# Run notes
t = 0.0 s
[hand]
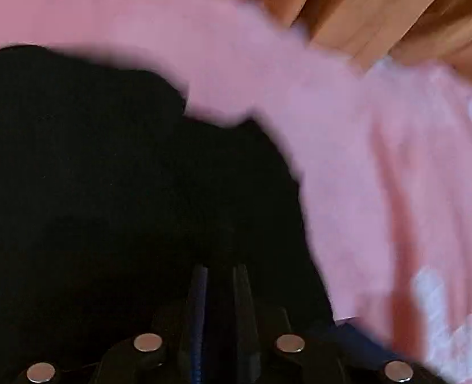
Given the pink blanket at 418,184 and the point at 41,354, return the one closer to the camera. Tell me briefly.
Should be the point at 41,354.

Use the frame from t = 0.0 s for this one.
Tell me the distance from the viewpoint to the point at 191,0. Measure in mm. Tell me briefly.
The camera is 380 millimetres from the point at 191,0.

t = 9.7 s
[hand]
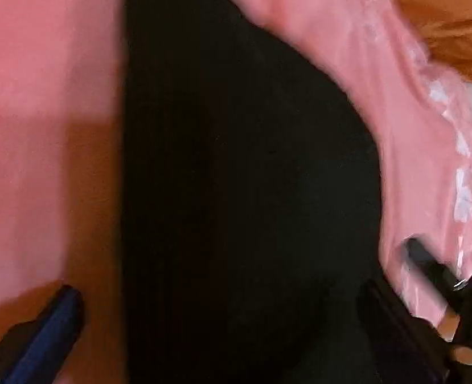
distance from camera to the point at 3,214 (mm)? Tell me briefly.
It's 90 millimetres away.

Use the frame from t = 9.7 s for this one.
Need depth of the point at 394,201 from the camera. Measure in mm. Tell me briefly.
I'd say 390 millimetres.

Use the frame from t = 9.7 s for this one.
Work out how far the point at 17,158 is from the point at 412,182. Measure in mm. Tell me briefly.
Close to 507 millimetres.

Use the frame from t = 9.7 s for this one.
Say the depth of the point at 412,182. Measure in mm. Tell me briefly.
About 476 millimetres from the camera.

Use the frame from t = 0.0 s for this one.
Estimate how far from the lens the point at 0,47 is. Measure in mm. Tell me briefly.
Its depth is about 223 millimetres.

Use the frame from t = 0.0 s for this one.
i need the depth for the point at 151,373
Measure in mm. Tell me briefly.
It's 70 millimetres away.

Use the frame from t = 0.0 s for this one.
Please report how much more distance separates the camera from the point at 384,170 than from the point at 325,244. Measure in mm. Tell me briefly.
My estimate is 108 millimetres.

